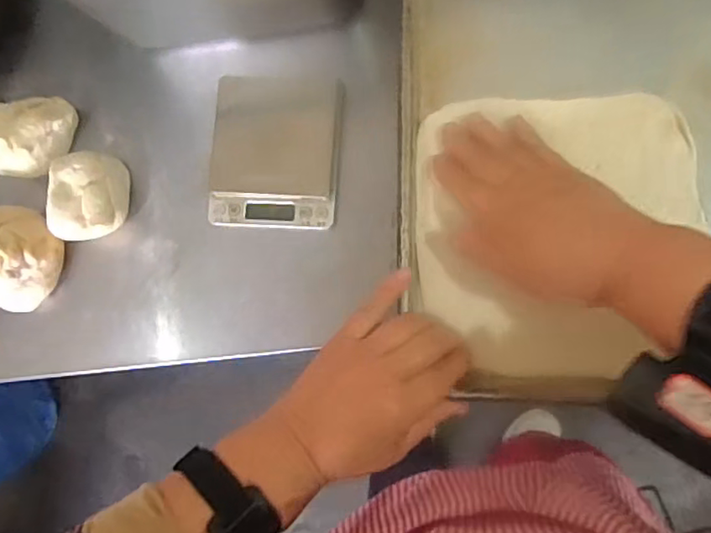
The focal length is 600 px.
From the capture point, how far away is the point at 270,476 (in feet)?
1.164

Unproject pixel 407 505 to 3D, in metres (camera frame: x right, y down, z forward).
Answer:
(0.037, 0.171, 0.437)

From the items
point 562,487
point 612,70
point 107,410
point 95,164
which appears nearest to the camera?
point 562,487

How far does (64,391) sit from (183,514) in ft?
3.858

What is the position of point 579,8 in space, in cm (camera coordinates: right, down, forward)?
(16.4, -18.9, 43.5)

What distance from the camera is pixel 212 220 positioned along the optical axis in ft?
1.615

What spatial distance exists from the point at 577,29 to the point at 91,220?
40.1 centimetres

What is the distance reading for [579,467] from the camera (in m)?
0.402

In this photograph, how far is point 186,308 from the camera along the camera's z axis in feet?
1.658

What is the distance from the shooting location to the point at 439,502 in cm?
42.8

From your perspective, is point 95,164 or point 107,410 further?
point 107,410

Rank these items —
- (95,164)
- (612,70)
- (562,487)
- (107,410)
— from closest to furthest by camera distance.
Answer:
(562,487)
(612,70)
(95,164)
(107,410)

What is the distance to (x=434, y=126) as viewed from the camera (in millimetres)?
429

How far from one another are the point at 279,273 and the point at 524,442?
315 mm

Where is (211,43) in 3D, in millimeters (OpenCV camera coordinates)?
(-128, -199, 526)

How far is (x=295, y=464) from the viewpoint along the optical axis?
1.180 ft

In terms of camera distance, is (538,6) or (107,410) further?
(107,410)

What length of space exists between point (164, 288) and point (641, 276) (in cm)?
36.8

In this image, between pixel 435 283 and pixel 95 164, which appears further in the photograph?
pixel 95 164

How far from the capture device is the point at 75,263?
1.713ft

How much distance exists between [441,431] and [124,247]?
87.7 cm

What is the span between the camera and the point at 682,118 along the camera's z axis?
1.334ft

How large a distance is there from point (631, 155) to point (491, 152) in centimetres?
9.9
